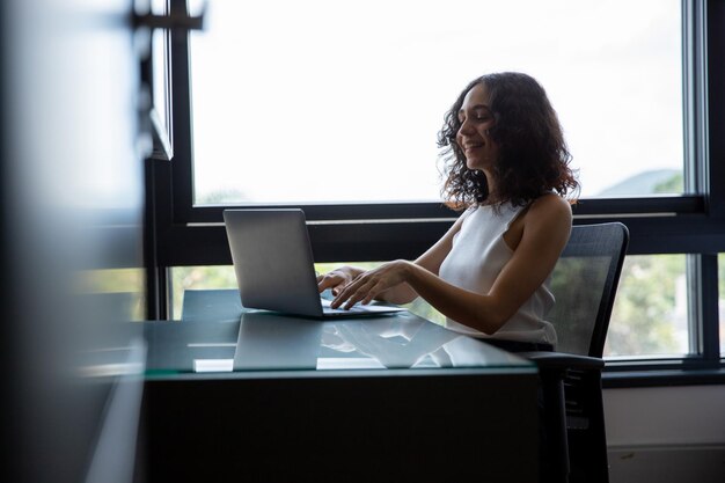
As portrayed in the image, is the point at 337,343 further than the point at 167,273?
No

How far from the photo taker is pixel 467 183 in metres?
2.31

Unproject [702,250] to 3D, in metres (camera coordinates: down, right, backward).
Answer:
(0.03, 1.08, -2.71)

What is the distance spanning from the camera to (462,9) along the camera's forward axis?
274 cm

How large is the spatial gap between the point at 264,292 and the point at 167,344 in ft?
1.66

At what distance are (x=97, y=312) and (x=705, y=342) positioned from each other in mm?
2597

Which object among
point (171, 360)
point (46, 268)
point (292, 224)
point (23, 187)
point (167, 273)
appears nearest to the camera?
point (23, 187)

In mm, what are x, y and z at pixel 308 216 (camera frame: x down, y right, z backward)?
(-79, -166, -2639)

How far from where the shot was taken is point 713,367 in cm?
279

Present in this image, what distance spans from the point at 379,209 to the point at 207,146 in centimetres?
56

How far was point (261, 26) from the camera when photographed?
265 centimetres

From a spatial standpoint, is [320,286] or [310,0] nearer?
[320,286]

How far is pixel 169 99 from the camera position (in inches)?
58.7

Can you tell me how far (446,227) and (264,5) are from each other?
89cm

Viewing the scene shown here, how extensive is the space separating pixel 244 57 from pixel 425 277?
122cm

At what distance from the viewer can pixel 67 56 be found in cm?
43

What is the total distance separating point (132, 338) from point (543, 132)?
1.36 metres

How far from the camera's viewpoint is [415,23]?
2.72 metres

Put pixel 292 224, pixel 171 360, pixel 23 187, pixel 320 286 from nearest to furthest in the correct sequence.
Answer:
pixel 23 187
pixel 171 360
pixel 292 224
pixel 320 286

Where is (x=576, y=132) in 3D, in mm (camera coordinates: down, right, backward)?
(-352, 691, -2762)

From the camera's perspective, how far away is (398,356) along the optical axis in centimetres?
102

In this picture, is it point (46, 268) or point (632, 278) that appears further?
point (632, 278)

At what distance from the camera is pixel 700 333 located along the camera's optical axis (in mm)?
2805
